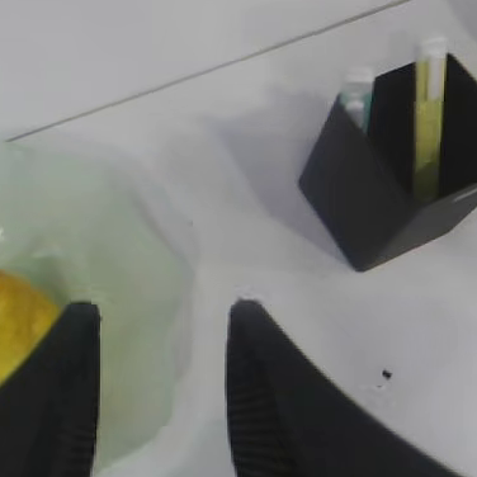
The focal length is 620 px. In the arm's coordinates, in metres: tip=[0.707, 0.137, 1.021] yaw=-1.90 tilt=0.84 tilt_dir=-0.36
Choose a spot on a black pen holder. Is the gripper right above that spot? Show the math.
Black pen holder: at (357, 176)
Spot straight below the gripper: (141, 450)
Error right in the image ≈ 0.115 m
Error up in the image ≈ 0.134 m
Image right, in the arm's axes = (cos(yaw), sin(yaw)) = (cos(-1.90), sin(-1.90)) = (-0.323, -0.946)
Image up, in the arm's axes = (-sin(yaw), cos(yaw)) = (0.946, -0.323)
Move = error right × image right + error up × image up = 0.115 × (-0.323, -0.946) + 0.134 × (0.946, -0.323) = (0.090, -0.152) m
Target = tip + move = (0.707, 0.137) + (0.090, -0.152) = (0.797, -0.015) m
Distance to move = √(0.090² + (-0.152)²) = 0.177 m
Lined up (within 0.02 m)? 0.177 ≥ 0.02, so no
